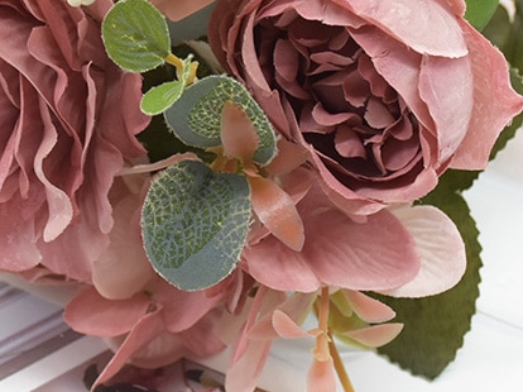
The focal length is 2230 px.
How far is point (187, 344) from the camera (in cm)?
53.0
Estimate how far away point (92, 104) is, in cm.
48.2
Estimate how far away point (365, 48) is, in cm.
46.0
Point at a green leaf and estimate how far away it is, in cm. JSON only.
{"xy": [442, 309], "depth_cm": 52.9}
